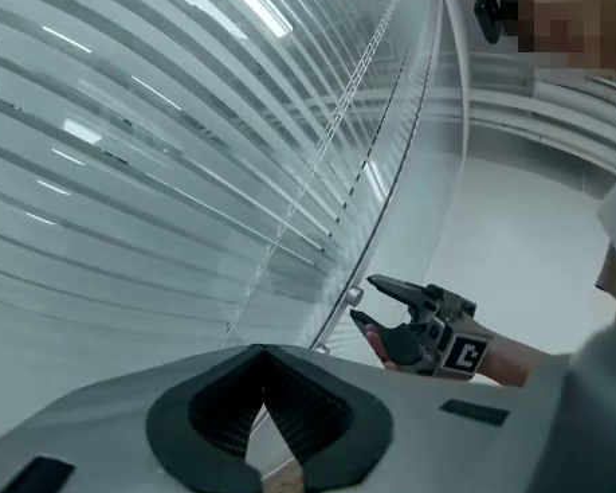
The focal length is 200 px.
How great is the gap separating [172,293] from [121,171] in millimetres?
105

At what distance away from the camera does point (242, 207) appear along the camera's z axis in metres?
0.18

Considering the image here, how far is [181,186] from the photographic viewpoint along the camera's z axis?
125mm

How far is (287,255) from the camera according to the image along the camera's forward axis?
249 mm

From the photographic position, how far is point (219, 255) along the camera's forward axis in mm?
173

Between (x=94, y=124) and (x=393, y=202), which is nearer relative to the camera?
(x=94, y=124)

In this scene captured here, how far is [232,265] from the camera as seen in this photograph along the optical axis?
0.19 meters

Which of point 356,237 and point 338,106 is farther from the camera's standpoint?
point 356,237

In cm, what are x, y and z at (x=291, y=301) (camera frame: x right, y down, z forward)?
(-2.2, 7.9, 28.6)

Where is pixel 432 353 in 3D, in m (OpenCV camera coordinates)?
(0.162, 0.132, 0.229)

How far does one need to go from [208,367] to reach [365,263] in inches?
12.38

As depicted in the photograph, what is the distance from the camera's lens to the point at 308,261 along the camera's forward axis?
284 mm

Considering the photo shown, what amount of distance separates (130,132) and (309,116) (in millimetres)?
174

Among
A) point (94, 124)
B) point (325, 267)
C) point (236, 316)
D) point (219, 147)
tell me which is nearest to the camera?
point (94, 124)

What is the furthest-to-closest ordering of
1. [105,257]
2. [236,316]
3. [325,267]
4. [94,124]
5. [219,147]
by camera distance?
[325,267]
[236,316]
[219,147]
[105,257]
[94,124]

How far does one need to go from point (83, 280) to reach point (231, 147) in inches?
5.95

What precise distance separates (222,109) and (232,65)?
0.04 metres

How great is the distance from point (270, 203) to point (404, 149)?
0.938ft

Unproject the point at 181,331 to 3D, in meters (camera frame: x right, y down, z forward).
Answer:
(-0.117, 0.083, 0.160)

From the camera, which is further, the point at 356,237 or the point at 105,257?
the point at 356,237

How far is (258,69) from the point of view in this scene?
5.35 inches

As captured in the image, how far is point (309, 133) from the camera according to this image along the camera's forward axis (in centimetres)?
20.8

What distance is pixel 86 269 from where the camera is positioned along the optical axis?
0.274 ft
